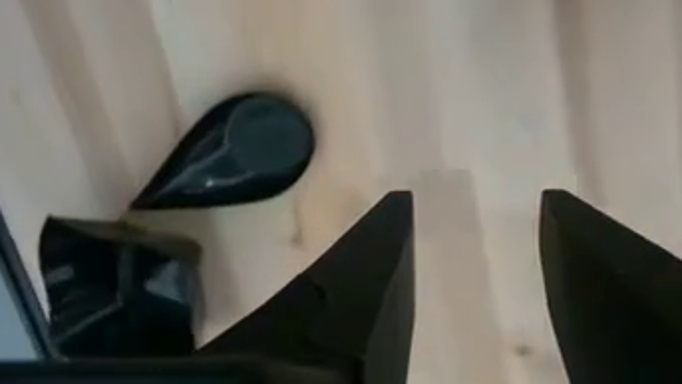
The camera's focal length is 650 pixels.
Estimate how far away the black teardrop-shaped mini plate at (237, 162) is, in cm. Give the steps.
Real size ≈ 4.6 cm
Edge pixels: (214, 108), (227, 203)
Apparent size = √((227 - 214)² + (203 - 108)²) = 96 px
Distance = focal length · real size / apparent size = 650 · 4.6 / 96 = 31.1 cm
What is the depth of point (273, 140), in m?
0.294
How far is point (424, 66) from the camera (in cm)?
28.5
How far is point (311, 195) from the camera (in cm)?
31.8
